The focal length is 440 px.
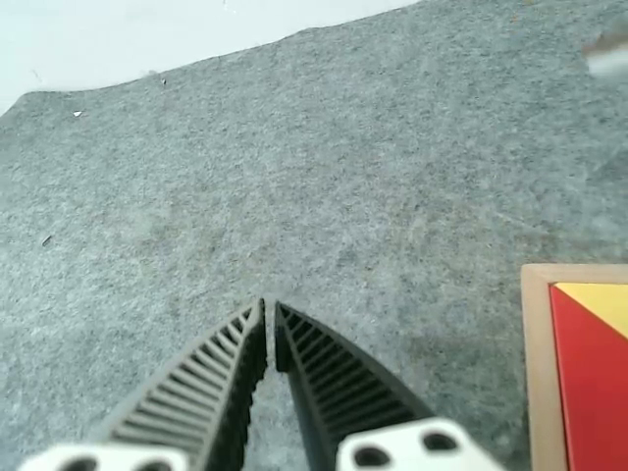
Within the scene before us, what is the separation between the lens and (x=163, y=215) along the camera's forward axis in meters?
0.291

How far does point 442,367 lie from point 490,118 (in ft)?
0.469

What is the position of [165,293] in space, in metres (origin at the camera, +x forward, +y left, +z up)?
(0.251, 0.084, -0.030)

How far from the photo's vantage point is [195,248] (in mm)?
264

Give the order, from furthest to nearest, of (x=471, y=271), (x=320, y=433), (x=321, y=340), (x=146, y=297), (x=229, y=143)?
(x=229, y=143) → (x=146, y=297) → (x=471, y=271) → (x=321, y=340) → (x=320, y=433)

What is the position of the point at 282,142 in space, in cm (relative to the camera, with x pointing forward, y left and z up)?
(29.4, 2.1, 6.5)

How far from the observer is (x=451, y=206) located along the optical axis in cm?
21.8

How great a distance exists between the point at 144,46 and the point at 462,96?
0.303m

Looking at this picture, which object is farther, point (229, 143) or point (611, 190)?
point (229, 143)

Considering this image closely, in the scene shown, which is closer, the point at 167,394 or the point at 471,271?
the point at 167,394

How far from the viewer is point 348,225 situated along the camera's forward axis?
0.234 meters

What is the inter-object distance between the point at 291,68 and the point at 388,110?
0.343ft

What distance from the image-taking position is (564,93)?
23.6 centimetres

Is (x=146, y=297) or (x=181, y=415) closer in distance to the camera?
(x=181, y=415)

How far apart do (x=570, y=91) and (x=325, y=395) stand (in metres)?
0.226

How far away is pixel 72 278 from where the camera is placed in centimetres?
28.6

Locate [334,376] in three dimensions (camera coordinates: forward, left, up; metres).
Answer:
(0.097, -0.005, -0.030)

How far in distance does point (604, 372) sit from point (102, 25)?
0.456 metres

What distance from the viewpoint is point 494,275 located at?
19.0 cm

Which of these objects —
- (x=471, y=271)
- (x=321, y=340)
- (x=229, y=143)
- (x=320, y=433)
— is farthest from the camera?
(x=229, y=143)

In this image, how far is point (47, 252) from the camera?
311 millimetres

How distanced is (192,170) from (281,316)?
21.2 cm

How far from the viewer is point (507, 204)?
8.19 inches
